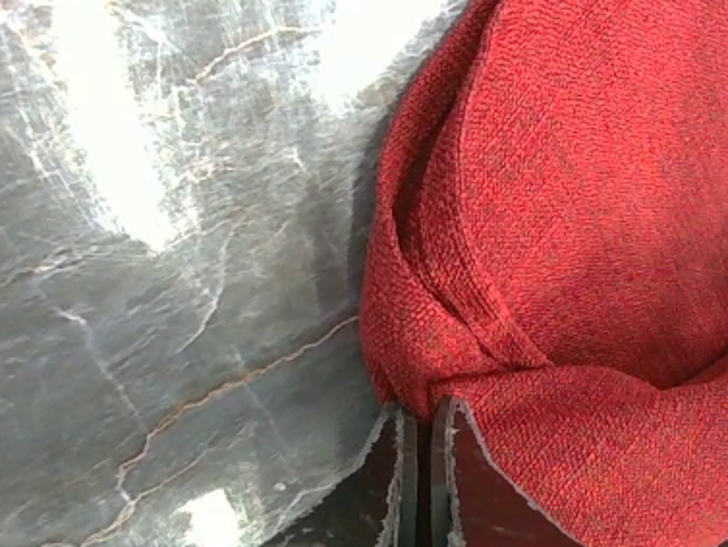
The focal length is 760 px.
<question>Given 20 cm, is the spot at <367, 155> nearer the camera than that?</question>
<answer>Yes.</answer>
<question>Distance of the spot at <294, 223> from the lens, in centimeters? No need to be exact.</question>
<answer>13 cm or so.</answer>
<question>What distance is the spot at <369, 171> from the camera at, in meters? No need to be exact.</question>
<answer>Depth: 0.13 m.</answer>
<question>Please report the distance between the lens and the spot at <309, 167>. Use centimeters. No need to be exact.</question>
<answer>Depth: 12 cm.</answer>
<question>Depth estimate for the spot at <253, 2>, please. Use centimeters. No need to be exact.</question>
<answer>I'd say 11 cm.</answer>
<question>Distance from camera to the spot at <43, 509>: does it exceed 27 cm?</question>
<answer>No.</answer>
